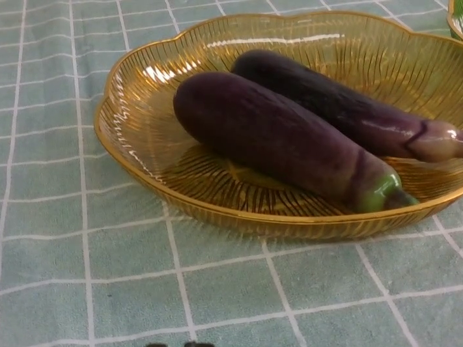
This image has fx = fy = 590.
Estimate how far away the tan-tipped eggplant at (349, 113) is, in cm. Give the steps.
Actual size: about 15.2 cm
Opposite edges: (232, 67), (462, 158)
Size in pixels = sqrt((462 - 232)^2 + (158 - 67)^2) = 247 px
Distance = focal length * actual size / size in pixels = 590 * 15.2 / 247 = 36.3 cm
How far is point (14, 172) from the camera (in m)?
0.383
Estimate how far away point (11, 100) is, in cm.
45.7
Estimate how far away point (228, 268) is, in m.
0.305
